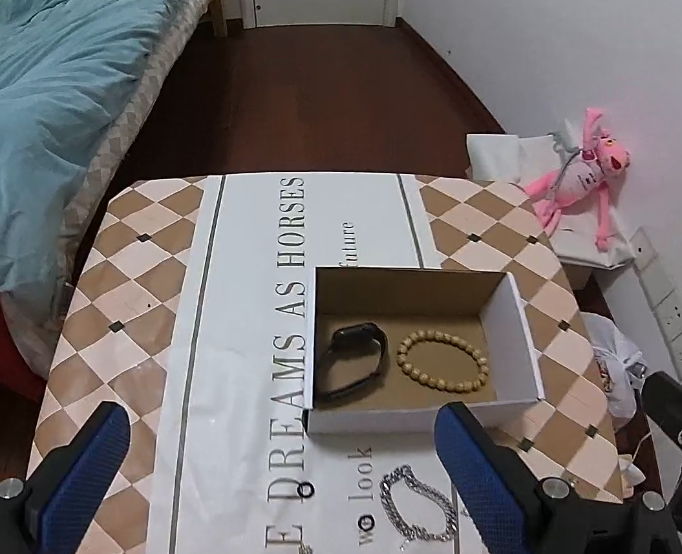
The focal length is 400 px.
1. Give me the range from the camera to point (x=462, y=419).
The depth is 10.5 cm.
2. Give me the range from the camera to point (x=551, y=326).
The depth is 38.7 cm.
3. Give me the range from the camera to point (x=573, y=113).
The depth is 91.3 cm.
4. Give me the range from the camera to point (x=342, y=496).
The depth is 27.7 cm.
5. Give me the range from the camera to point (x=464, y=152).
The depth is 133.5 cm.
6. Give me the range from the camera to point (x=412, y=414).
The depth is 26.0 cm.
